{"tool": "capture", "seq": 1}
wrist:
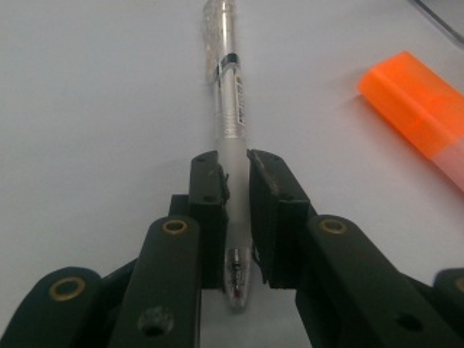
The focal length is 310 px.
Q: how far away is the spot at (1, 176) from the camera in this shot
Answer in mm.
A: 107
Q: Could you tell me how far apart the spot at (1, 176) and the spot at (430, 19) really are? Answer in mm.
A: 208
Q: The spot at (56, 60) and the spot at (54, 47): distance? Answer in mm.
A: 9
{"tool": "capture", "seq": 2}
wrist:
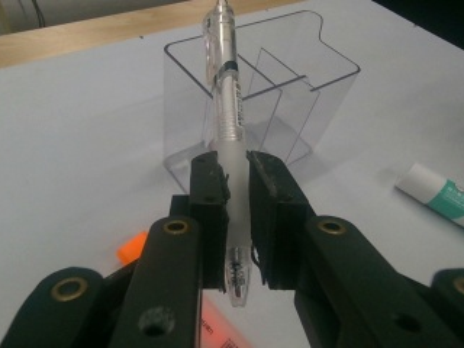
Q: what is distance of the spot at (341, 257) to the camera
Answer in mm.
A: 65
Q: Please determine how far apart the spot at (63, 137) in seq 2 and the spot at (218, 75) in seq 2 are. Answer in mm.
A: 169
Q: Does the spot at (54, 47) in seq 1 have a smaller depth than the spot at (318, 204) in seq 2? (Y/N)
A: Y.
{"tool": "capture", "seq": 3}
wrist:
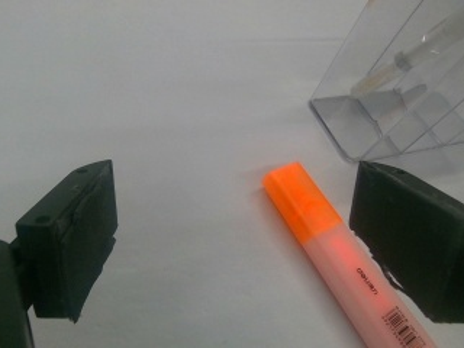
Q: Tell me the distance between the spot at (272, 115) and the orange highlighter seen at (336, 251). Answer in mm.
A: 101
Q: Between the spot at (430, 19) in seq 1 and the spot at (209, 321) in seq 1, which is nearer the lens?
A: spot at (209, 321) in seq 1
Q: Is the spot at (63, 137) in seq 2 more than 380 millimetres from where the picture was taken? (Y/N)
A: N.
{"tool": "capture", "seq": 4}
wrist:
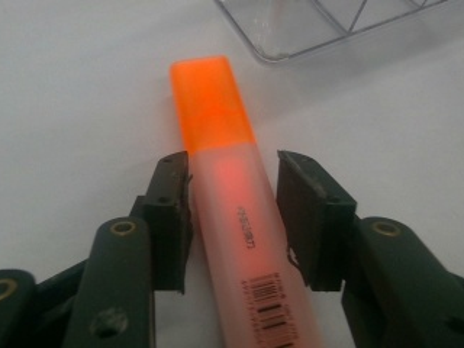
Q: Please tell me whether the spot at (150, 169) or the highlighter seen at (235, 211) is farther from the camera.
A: spot at (150, 169)
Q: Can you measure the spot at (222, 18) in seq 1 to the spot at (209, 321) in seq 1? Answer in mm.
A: 133
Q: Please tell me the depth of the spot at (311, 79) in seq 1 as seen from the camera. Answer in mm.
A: 142
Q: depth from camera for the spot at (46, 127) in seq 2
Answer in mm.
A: 253
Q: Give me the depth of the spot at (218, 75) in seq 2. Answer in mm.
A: 149
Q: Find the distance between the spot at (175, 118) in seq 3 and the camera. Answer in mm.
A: 190
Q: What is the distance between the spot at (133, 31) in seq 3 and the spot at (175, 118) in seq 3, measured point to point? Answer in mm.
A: 92
